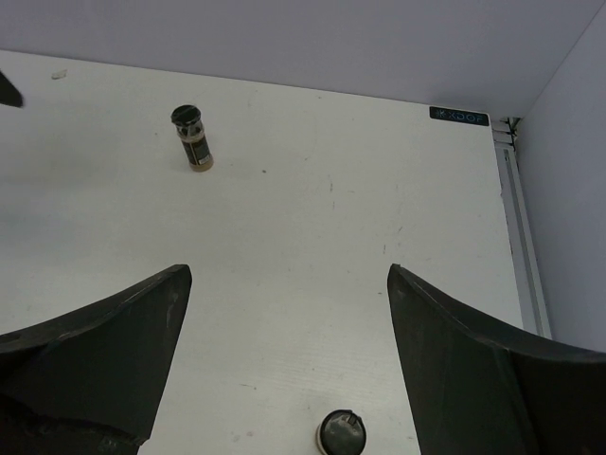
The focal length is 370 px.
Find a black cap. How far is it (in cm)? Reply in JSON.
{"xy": [342, 431], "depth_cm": 32.0}
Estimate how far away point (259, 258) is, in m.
0.525
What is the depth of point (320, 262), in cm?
52.5
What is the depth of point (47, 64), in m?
0.725
